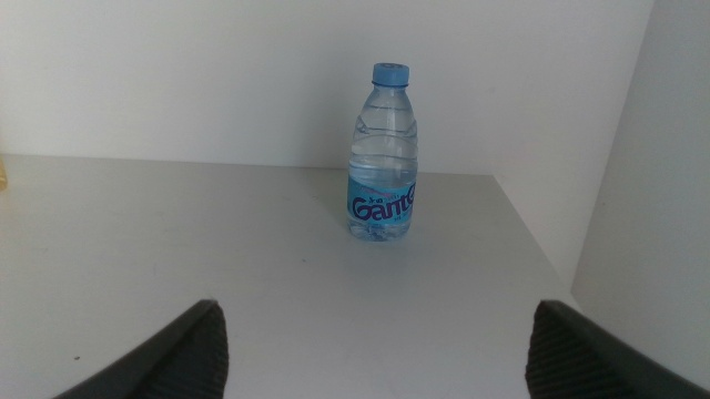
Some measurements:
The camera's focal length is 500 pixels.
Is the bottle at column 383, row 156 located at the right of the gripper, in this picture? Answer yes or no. yes
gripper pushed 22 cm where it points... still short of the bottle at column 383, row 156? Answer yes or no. yes
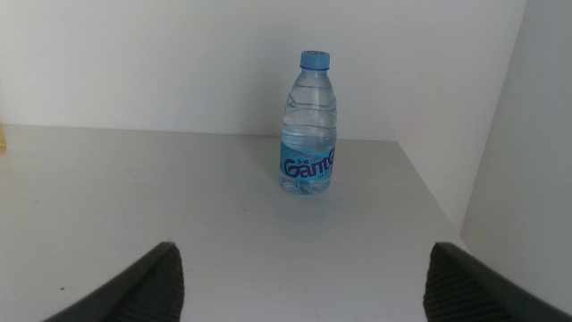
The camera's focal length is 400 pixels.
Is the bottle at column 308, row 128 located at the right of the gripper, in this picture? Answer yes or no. yes
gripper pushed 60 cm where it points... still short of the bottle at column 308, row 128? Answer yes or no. no
